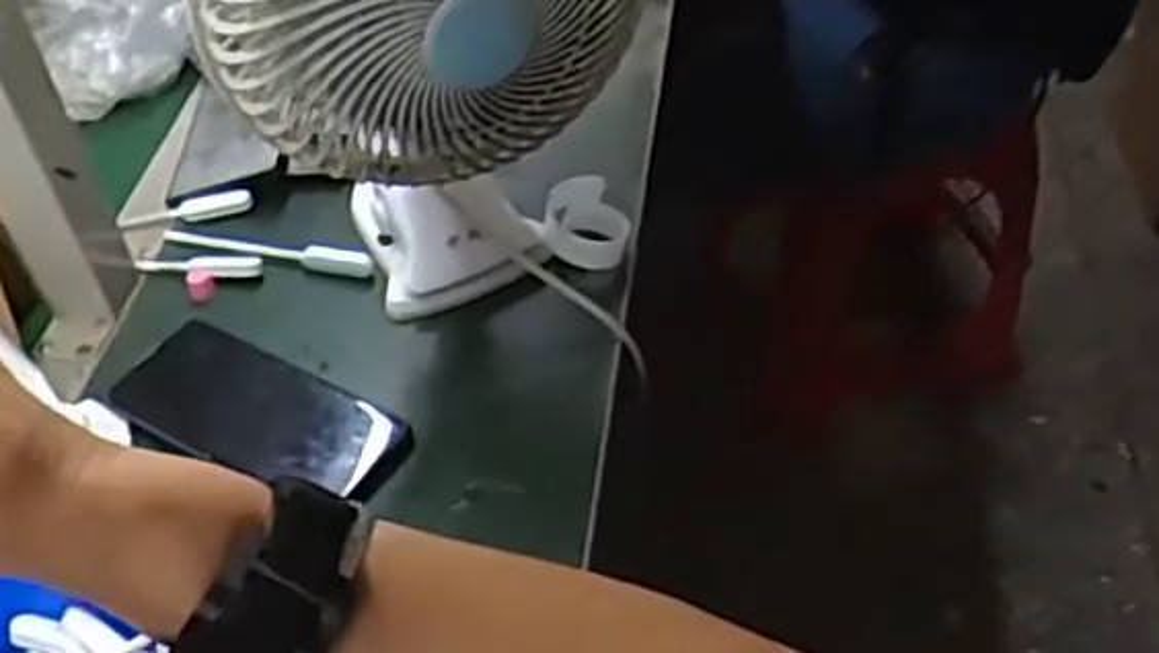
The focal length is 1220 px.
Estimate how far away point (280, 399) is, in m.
0.661
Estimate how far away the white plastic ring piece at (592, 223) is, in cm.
75.9
